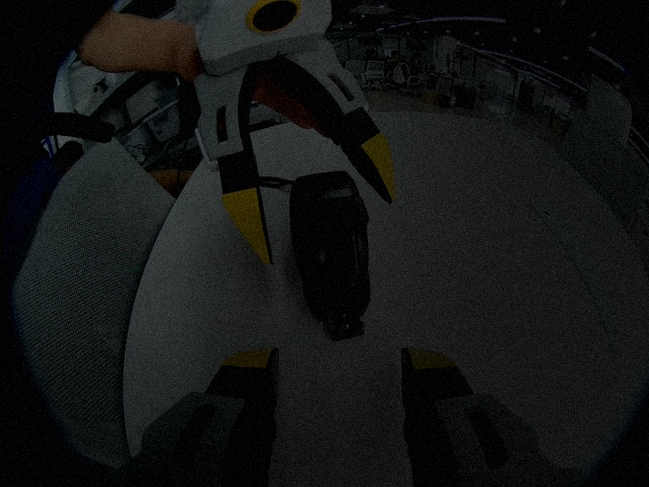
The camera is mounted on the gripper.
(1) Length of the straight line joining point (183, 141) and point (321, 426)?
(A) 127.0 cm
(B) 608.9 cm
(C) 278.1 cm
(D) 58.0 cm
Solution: (A) 127.0 cm
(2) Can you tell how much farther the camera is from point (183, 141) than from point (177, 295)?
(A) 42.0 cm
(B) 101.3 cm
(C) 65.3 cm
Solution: (C) 65.3 cm
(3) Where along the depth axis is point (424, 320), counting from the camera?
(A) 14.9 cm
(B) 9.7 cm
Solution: (A) 14.9 cm
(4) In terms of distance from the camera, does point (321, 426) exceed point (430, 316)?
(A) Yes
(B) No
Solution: (B) No
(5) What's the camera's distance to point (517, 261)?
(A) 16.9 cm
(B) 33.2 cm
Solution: (A) 16.9 cm
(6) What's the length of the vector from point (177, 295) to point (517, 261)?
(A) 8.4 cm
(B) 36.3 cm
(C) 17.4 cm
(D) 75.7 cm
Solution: (B) 36.3 cm
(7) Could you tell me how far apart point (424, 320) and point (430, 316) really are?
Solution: 0.6 cm
